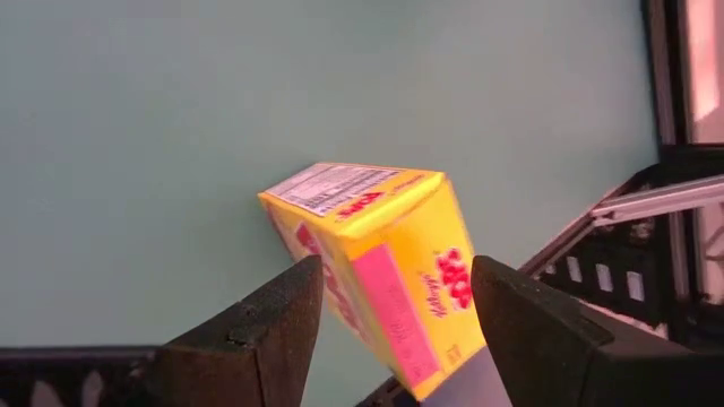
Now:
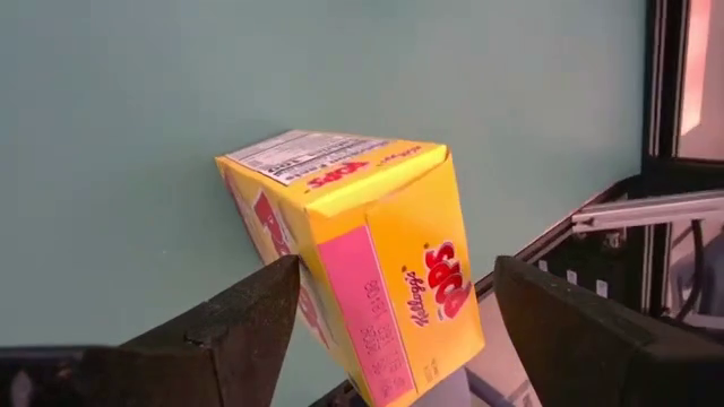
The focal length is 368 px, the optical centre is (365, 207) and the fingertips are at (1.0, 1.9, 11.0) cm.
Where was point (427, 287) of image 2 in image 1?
[441, 286]
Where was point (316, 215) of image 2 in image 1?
[347, 239]
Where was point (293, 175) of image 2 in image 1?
[325, 208]
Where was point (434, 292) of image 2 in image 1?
[448, 289]
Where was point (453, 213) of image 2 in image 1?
[455, 225]
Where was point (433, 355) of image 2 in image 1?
[454, 341]
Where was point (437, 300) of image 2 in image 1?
[450, 295]
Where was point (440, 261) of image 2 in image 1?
[449, 264]
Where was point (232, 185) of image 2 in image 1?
[274, 216]
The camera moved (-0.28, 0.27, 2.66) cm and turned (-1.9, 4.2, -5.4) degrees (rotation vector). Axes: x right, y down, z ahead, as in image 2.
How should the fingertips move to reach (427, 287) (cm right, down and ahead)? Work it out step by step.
In image 1: (441, 286)
Lens distortion: small
With the camera's turn undone = (441, 286) rotated by (1.9, -4.2, 5.4) degrees = (406, 278)
Shift in x = 406 - 427 = -21 px
Pixels from centre = 406 - 365 = 41 px
Depth = (focal length * move right - pixels from centre * move ahead) / shift = (368 * (-0.28) - 41 * 2.66) / (-21) = (-103.04 - 109.06) / (-21) = -212.1 / (-21) = 10.1 cm
Right of the camera = (x - centre x) * depth / focal length = (427 - 365) * 10.1 / 368 = 1.7 cm
Down from the camera = (y - centre y) * depth / focal length = (287 - 207) * 10.1 / 368 = 2.2 cm
Offset = (right, down, depth) - fingertips = (1.7, 2.2, 10.1) - (1.0, 1.9, 11.0) = (0.7, 0.3, -0.9) cm
Between the fingers? yes
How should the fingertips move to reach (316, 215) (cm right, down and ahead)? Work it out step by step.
In image 1: (347, 239)
Lens distortion: small
With the camera's turn undone = (347, 239) rotated by (1.9, -4.2, 5.4) degrees = (318, 224)
Shift in y = 224 - 215 = 9 px, too small to triangulate
Depth: about 7.9 cm
Right of the camera = (x - centre x) * depth / focal length = (316 - 365) * 7.9 / 368 = -1.1 cm
Down from the camera = (y - centre y) * depth / focal length = (215 - 207) * 7.9 / 368 = 0.2 cm
Offset = (right, down, depth) - fingertips = (-1.1, 0.2, 7.9) - (1.0, 1.9, 11.0) = (-2.1, -1.7, -3.1) cm
Between the fingers? no
